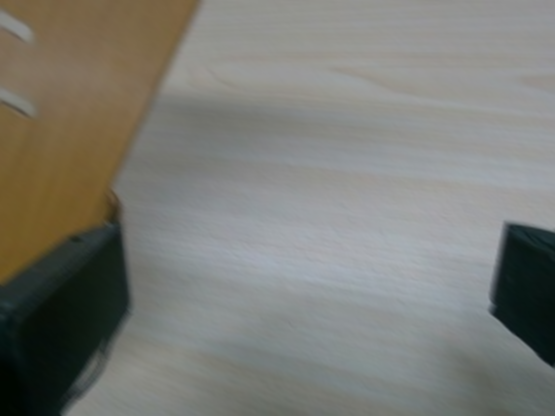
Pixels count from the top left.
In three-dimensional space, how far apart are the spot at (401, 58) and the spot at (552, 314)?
About 15.8 cm.
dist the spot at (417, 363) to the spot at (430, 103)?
About 11.6 cm, straight-line.
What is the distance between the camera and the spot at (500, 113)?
About 16.1 cm from the camera.
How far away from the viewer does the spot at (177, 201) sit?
The depth is 15.8 cm.
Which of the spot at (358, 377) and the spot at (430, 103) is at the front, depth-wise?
It looks like the spot at (358, 377) is nearer.
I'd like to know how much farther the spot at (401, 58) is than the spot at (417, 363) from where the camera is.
The spot at (401, 58) is 8.8 cm farther back.
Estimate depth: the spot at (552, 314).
Looks like 7.2 cm.
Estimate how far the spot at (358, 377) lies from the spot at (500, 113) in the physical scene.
~12.7 cm
